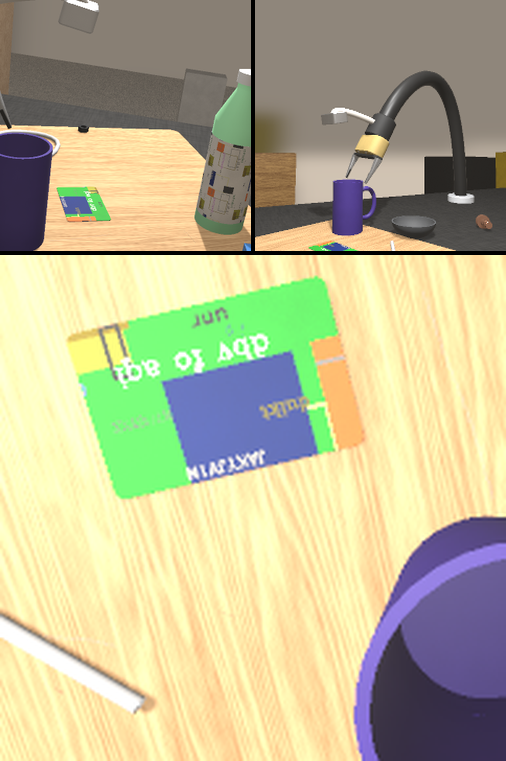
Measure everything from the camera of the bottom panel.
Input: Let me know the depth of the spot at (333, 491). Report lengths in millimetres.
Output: I'd say 235 millimetres.
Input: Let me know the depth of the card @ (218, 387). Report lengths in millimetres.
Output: I'd say 243 millimetres.
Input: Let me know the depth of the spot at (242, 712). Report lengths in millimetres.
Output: I'd say 246 millimetres.
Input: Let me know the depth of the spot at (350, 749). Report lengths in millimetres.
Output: I'd say 236 millimetres.
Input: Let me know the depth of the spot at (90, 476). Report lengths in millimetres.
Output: I'd say 256 millimetres.
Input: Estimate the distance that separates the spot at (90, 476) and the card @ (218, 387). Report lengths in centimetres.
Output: roughly 5 centimetres
